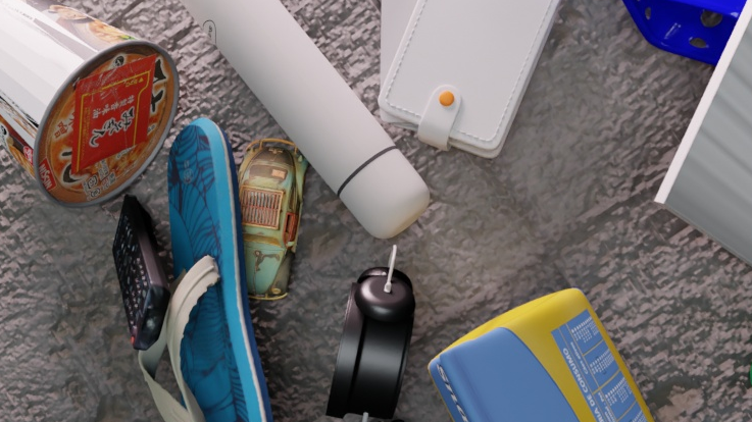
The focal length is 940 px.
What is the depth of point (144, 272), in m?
0.599
